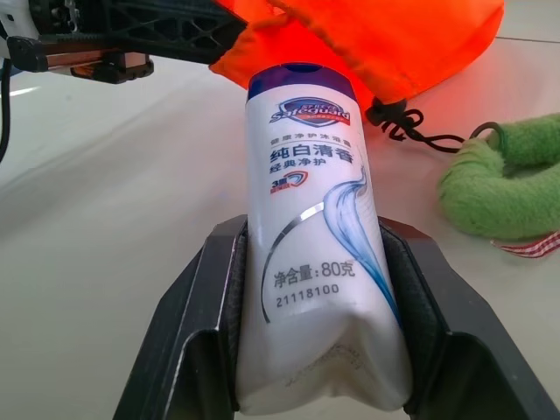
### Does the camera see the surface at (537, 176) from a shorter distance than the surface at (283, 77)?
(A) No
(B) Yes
(A)

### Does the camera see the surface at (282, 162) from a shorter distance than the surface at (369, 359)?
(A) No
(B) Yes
(A)

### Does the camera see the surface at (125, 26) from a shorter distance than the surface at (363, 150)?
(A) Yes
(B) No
(B)

